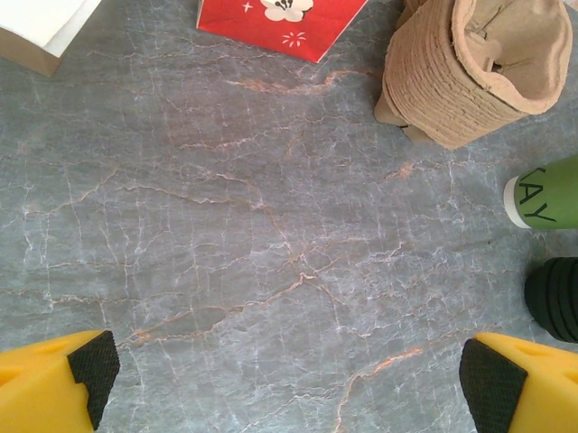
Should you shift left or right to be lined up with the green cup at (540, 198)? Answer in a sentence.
Relative to the gripper, the green cup at (540, 198) is on the right.
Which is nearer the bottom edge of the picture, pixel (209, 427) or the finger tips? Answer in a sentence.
Pixel (209, 427) is nearer the bottom of the picture than the finger tips.
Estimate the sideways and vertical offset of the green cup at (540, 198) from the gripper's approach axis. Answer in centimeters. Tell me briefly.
It's 25.5 cm right and 6.6 cm down.
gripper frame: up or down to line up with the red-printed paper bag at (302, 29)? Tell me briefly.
It's up.
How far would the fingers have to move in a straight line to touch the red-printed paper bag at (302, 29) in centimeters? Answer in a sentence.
The gap from the gripper tips to the red-printed paper bag at (302, 29) is around 25.7 cm.
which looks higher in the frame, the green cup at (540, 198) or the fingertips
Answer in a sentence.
In the frame, the green cup at (540, 198) appears higher than the fingertips.
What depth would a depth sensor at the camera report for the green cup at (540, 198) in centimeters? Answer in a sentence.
The image puts the green cup at (540, 198) at a depth of 35.8 cm.
